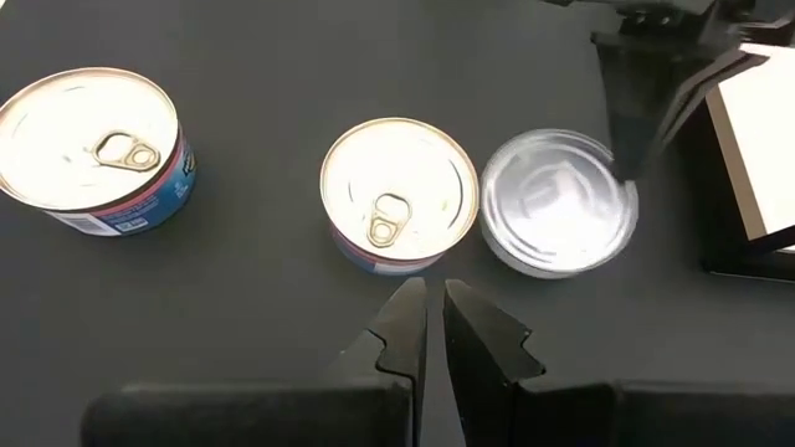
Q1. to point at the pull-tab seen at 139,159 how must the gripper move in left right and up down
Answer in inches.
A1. The alignment correction needed for the pull-tab seen at 139,159 in the end effector's frame is 5.6 inches to the left and 0.6 inches up.

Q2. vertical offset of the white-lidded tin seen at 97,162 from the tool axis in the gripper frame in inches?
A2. For the arm to point straight at the white-lidded tin seen at 97,162, its up/down shift in the gripper's own frame is 0.6 inches up.

